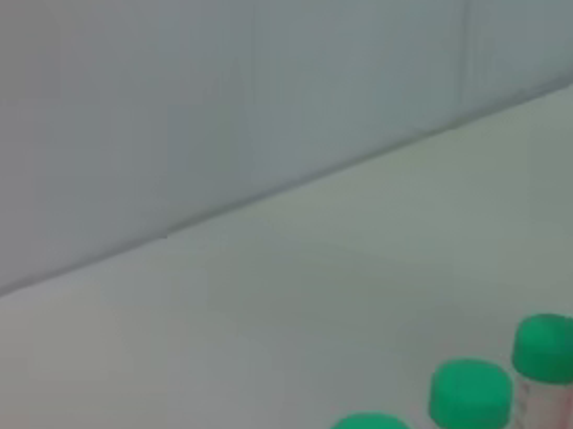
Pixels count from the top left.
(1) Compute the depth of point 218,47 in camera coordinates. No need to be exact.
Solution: It's roughly 628 millimeters from the lens.
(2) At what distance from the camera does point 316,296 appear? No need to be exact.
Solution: 595 millimeters, roughly.
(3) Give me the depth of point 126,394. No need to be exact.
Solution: Depth: 518 millimeters.
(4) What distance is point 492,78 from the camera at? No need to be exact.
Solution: Estimated at 812 millimeters.
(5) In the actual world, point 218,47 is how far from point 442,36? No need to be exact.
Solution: The distance is about 182 millimeters.
